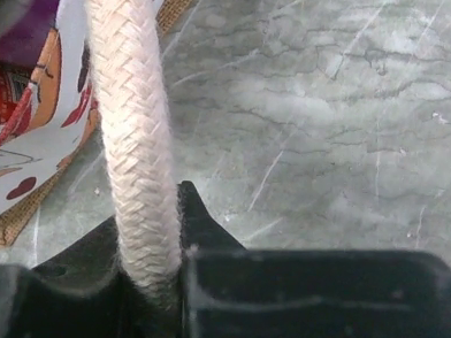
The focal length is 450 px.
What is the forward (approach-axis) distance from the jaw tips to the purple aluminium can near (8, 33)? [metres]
0.046 metres
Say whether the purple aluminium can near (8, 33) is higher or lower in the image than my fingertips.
higher
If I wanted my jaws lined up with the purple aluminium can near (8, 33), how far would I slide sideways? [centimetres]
6.0 centimetres left
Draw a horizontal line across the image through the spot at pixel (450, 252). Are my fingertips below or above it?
above
